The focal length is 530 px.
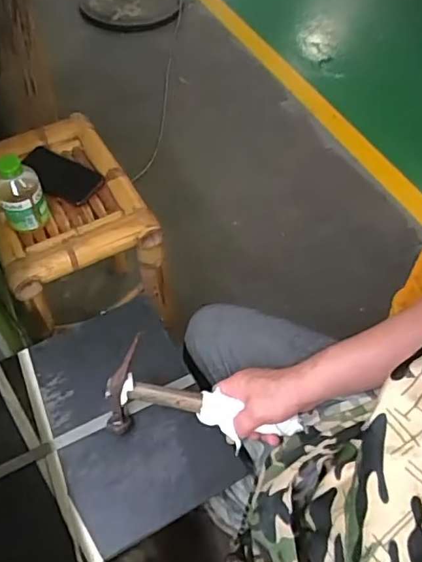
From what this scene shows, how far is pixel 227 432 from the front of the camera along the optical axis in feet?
2.06

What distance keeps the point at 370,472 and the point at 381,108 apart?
1722 millimetres

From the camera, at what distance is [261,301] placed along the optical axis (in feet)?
4.84

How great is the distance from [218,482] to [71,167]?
1.971 ft

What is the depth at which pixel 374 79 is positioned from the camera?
1.89 metres

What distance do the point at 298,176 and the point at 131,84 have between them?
634mm

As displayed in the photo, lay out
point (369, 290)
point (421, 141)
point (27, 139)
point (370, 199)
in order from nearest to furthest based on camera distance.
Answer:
1. point (27, 139)
2. point (369, 290)
3. point (370, 199)
4. point (421, 141)

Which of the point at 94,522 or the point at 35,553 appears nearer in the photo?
the point at 94,522

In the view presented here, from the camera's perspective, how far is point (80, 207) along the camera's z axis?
0.92m

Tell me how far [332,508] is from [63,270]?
545 mm

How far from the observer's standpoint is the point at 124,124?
1717 mm

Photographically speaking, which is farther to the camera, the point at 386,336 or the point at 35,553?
the point at 35,553

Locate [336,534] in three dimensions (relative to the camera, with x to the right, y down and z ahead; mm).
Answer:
(115, 232, 488)

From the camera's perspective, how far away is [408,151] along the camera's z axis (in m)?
1.82

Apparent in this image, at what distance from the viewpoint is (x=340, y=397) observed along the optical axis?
0.61 m

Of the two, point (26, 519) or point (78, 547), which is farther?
point (26, 519)

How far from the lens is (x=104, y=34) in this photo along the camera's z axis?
1852 millimetres

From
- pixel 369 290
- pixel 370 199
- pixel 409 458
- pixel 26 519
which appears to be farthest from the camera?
pixel 370 199

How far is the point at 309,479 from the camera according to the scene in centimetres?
55.9

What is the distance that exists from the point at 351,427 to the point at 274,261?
99.5cm

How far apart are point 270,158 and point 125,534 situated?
1.42m

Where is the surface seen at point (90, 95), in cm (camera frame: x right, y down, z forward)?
(-38.3, -58.9, 165.6)

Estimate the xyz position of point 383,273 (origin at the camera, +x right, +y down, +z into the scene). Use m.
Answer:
(0.478, -0.023, 1.482)
